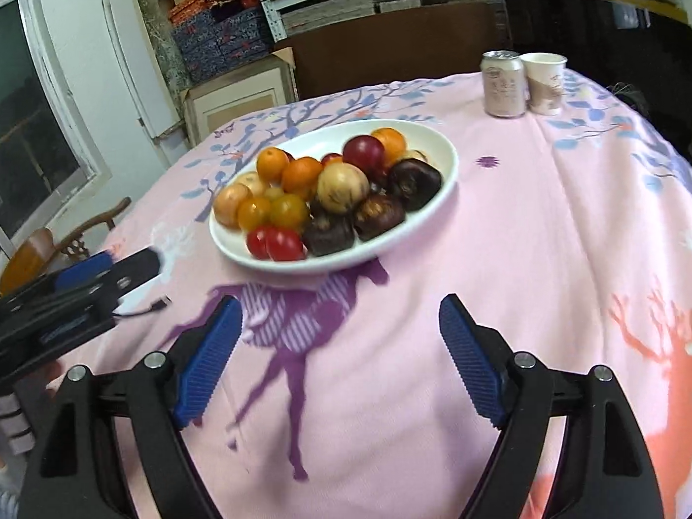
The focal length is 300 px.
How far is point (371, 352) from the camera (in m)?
0.179
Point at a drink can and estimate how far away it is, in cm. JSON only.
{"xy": [502, 67], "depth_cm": 32.9}
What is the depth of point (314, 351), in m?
0.190
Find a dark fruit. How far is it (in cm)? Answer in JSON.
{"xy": [382, 212], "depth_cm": 22.8}
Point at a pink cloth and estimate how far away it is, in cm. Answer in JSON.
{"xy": [576, 236], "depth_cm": 19.1}
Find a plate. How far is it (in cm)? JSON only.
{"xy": [316, 143], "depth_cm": 39.8}
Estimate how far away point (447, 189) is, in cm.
22.3
